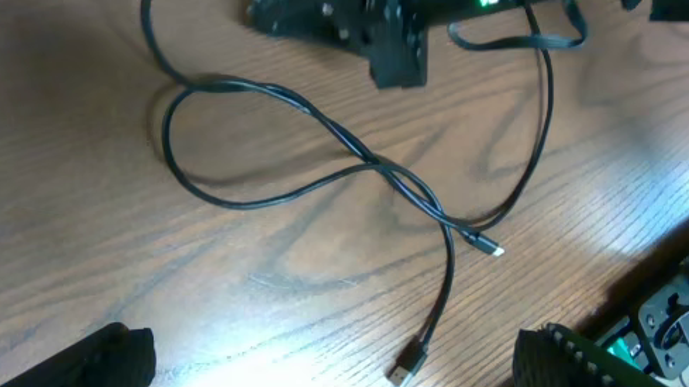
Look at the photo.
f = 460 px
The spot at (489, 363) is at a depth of 0.353 meters.
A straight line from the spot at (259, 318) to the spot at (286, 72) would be 0.170 meters long.
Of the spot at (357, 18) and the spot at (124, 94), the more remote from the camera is the spot at (124, 94).
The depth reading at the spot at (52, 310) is 0.253 meters.
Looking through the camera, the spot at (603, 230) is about 0.417 meters away.
